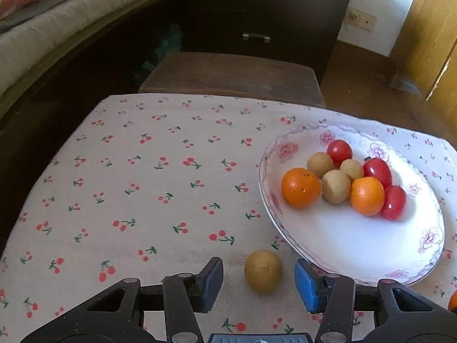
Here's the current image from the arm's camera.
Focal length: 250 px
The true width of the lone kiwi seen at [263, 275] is 2.6cm.
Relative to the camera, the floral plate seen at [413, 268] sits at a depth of 17.6cm.
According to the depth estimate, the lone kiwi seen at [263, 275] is 15.9cm from the camera.
